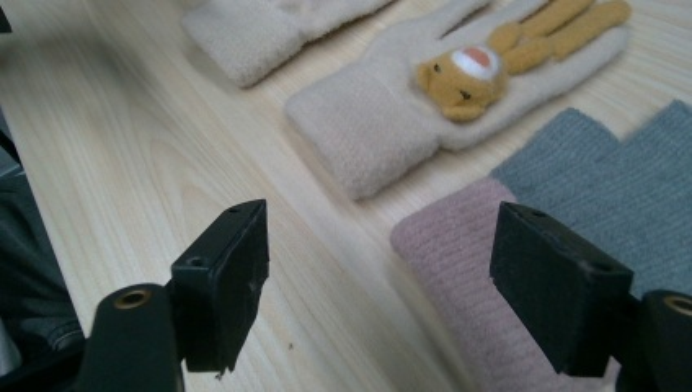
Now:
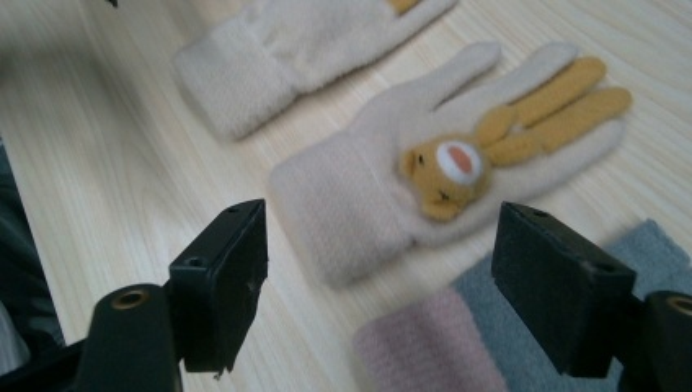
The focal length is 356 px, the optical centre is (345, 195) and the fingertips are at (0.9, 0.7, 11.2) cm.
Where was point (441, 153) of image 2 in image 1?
[457, 55]
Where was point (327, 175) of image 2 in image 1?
[343, 95]
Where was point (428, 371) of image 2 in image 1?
[478, 254]
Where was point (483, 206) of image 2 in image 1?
[506, 107]
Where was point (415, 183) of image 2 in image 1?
[433, 93]
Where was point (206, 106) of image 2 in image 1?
[215, 55]
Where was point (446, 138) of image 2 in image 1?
[459, 47]
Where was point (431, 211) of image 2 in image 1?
[455, 112]
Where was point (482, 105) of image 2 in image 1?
[487, 28]
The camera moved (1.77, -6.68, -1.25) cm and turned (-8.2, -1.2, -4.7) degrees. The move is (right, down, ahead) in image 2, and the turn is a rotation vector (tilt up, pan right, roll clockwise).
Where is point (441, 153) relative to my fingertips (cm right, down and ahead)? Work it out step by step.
Match in image 1: (457, 55)
Lens distortion: small
Corrected for the turn = (457, 55) rotated by (8.2, 1.2, 4.7) degrees = (488, 2)
Parallax in y = 2 - 153 = -151 px
Pixels from centre = 2 - 195 = -193 px
Depth = (focal length × move down - pixels from centre × move ahead) / parallax = (356 × (-6.68) - (-193) × (-1.25)) / (-151) = (-2378.08 - 241.25) / (-151) = -2619.33 / (-151) = 17.3 cm
Right of the camera = (x - centre x) × depth / focal length = (441 - 345) × 17.3 / 356 = 4.7 cm
Down from the camera = (y - centre y) × depth / focal length = (153 - 195) × 17.3 / 356 = -2.0 cm
Offset = (right, down, depth) - fingertips = (4.7, -2.0, 17.3) - (0.9, 0.7, 11.2) = (3.8, -2.7, 6.1) cm
Would closing now pinch that exact spot? no
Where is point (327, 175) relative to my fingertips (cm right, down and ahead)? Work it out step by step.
Match in image 1: (343, 95)
Lens distortion: small
Corrected for the turn = (343, 95) rotated by (8.2, 1.2, 4.7) degrees = (361, 38)
Parallax in y = 38 - 175 = -137 px
Pixels from centre = 38 - 195 = -157 px
Depth = (focal length × move down - pixels from centre × move ahead) / parallax = (356 × (-6.68) - (-157) × (-1.25)) / (-137) = (-2378.08 - 196.25) / (-137) = -2574.33 / (-137) = 18.8 cm
Right of the camera = (x - centre x) × depth / focal length = (327 - 345) × 18.8 / 356 = -1.0 cm
Down from the camera = (y - centre y) × depth / focal length = (175 - 195) × 18.8 / 356 = -1.1 cm
Offset = (right, down, depth) - fingertips = (-1.0, -1.1, 18.8) - (0.9, 0.7, 11.2) = (-1.9, -1.8, 7.6) cm
Would closing now pinch that exact spot? no
